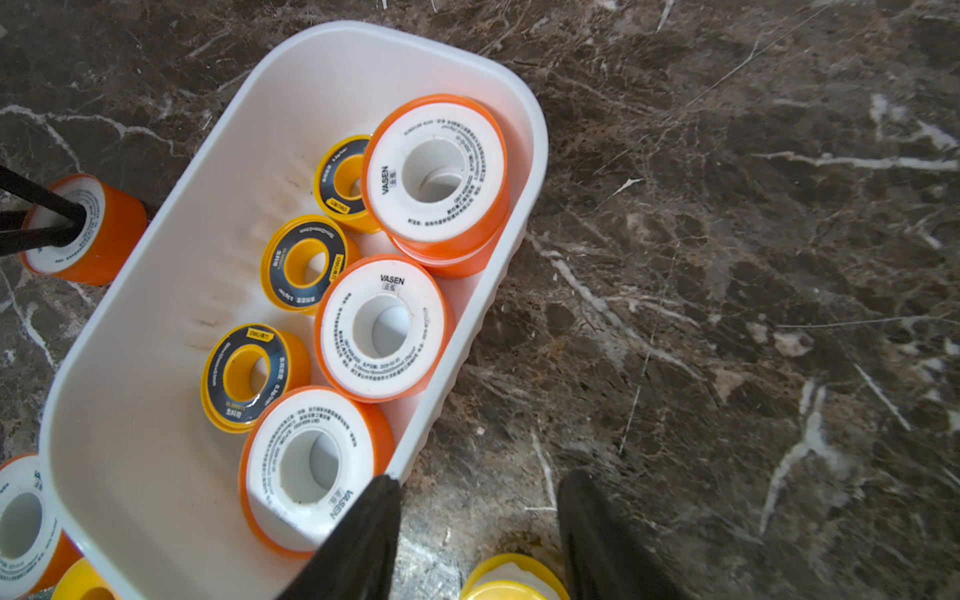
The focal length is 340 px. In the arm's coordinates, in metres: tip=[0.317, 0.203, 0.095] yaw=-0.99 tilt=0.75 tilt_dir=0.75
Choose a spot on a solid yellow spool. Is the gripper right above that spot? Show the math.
Solid yellow spool: at (81, 578)
Where the gripper would land: (504, 449)
Offset right in the image: about -0.216 m
Offset up in the image: about -0.061 m
Image right, in the arm's axes = (cos(yaw), sin(yaw)) = (cos(-0.99), sin(-0.99)) = (0.549, -0.836)
Image up, in the arm's axes = (-sin(yaw), cos(yaw)) = (0.836, 0.549)
Move = offset right * image right + offset up * image up = -0.216 * (0.549, -0.836) + (-0.061) * (0.836, 0.549) = (-0.170, 0.147) m
Goal = tip + move = (0.317, 0.203) + (-0.170, 0.147) = (0.147, 0.350) m
Distance to move = sqrt((-0.170)^2 + 0.147^2) = 0.225 m
Lined up (within 0.02 m)? 0.225 >= 0.02, so no
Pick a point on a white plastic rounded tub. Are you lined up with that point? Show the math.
White plastic rounded tub: at (141, 465)
Where the gripper would land: (504, 449)
Offset right in the image: about -0.181 m
Offset up in the image: about -0.009 m
Image right, in the arm's axes = (cos(yaw), sin(yaw)) = (cos(-0.99), sin(-0.99)) = (0.549, -0.836)
Image up, in the arm's axes = (-sin(yaw), cos(yaw)) = (0.836, 0.549)
Move = offset right * image right + offset up * image up = -0.181 * (0.549, -0.836) + (-0.009) * (0.836, 0.549) = (-0.107, 0.146) m
Goal = tip + move = (0.317, 0.203) + (-0.107, 0.146) = (0.210, 0.349) m
Distance to move = sqrt((-0.107)^2 + 0.146^2) = 0.181 m
Lined up (within 0.02 m)? 0.181 >= 0.02, so no
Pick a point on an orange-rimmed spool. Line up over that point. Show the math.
Orange-rimmed spool: at (435, 188)
Where the gripper would land: (504, 449)
Offset right in the image: about -0.031 m
Offset up in the image: about 0.120 m
Image right, in the arm's axes = (cos(yaw), sin(yaw)) = (cos(-0.99), sin(-0.99)) = (0.549, -0.836)
Image up, in the arm's axes = (-sin(yaw), cos(yaw)) = (0.836, 0.549)
Move = offset right * image right + offset up * image up = -0.031 * (0.549, -0.836) + 0.120 * (0.836, 0.549) = (0.083, 0.092) m
Goal = tip + move = (0.317, 0.203) + (0.083, 0.092) = (0.400, 0.295) m
Distance to move = sqrt(0.083^2 + 0.092^2) = 0.124 m
Lined up before the move (within 0.02 m)? 0.124 >= 0.02, so no
